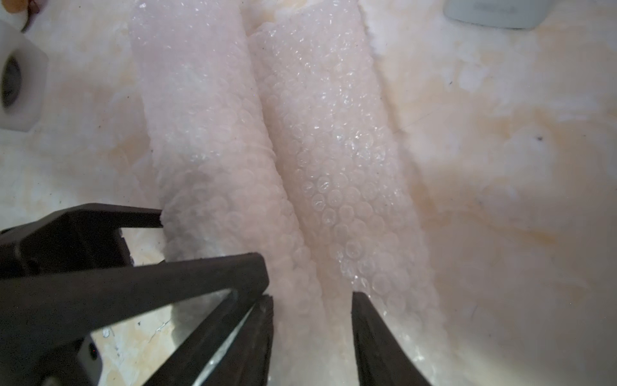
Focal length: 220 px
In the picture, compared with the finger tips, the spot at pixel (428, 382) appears lower.
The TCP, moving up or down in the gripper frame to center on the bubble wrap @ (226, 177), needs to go 43 millimetres up.
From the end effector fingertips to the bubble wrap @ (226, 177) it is 73 millimetres.
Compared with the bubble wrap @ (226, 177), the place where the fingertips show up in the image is lower.
